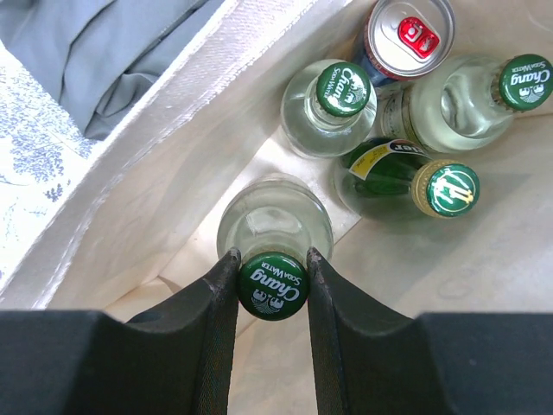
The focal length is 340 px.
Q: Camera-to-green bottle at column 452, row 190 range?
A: It's roughly 15.3 centimetres from the lens.
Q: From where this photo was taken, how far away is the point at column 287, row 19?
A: Looks like 9.8 centimetres.
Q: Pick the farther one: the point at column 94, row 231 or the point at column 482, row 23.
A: The farther one is the point at column 482, row 23.
